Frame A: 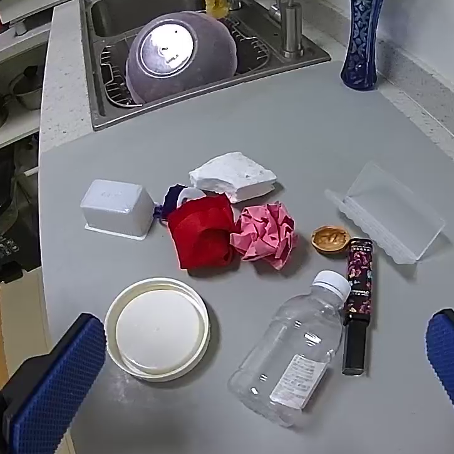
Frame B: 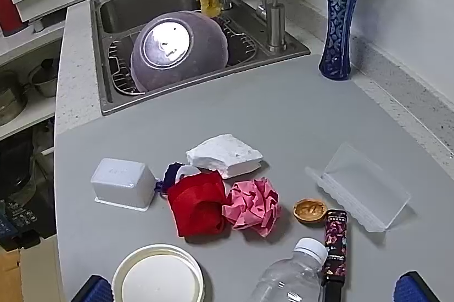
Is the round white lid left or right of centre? Left.
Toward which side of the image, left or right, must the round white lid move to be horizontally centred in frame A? Right.
